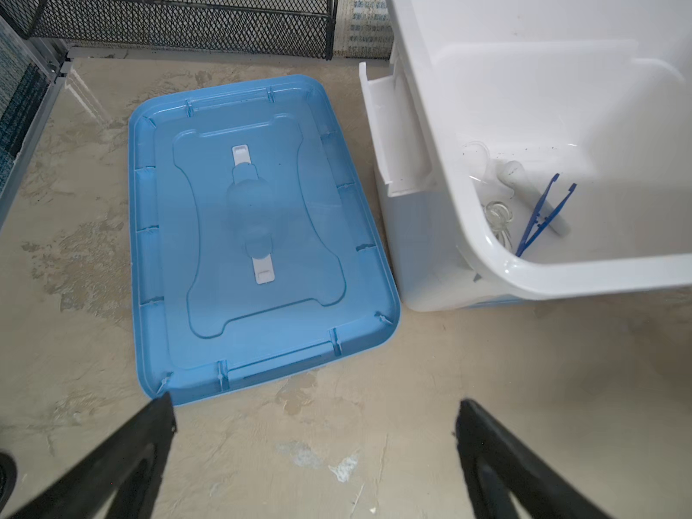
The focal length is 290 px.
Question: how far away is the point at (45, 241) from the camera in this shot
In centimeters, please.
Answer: 27.1 cm

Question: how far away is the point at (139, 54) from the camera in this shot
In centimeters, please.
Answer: 37.7 cm

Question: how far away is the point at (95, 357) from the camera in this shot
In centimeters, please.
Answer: 24.5 cm

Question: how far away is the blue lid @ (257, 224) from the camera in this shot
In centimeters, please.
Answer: 30.5 cm

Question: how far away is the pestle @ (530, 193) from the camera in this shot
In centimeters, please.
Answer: 37.5 cm

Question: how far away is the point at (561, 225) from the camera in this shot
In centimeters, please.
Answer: 36.6 cm

